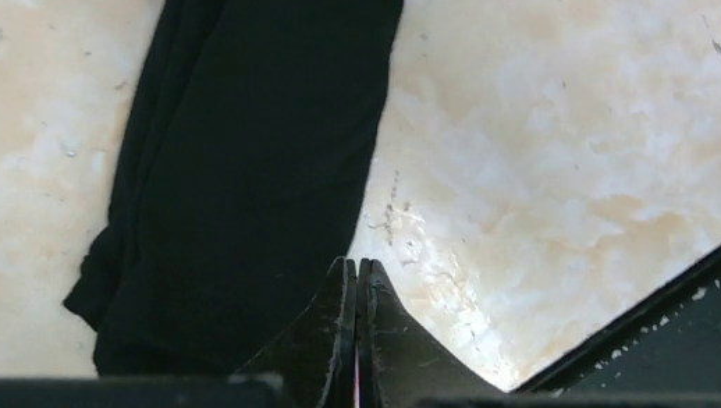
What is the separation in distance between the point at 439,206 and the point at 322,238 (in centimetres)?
7.7

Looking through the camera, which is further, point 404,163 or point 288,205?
point 404,163

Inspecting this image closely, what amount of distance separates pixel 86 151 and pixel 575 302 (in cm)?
22.1

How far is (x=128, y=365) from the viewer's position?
0.610ft

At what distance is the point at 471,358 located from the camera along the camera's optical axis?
0.263 metres

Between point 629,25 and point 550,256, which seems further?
point 629,25

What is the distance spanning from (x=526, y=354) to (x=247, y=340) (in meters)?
0.136

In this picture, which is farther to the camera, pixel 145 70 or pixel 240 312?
pixel 145 70

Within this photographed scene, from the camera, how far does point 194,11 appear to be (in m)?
0.240

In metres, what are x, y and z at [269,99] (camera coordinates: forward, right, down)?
(0.208, -0.032, -0.036)

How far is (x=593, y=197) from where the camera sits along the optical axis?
0.284 m

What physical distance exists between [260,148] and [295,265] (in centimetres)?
4.1

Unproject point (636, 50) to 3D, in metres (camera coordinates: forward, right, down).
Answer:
(0.298, 0.137, -0.076)

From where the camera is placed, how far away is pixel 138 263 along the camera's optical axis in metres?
0.192

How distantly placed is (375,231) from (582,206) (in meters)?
0.101

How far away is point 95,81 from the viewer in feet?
0.785

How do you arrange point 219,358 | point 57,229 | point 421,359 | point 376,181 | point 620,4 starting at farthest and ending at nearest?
point 620,4 → point 376,181 → point 57,229 → point 219,358 → point 421,359

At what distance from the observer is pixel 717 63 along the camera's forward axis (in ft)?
1.010

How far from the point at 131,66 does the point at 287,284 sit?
0.117 meters

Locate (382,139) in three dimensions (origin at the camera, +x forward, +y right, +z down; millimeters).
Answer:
(263, 9, -28)

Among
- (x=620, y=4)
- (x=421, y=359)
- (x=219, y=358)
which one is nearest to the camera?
(x=421, y=359)

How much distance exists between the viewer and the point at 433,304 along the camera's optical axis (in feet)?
0.857

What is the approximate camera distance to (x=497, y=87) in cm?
27.9
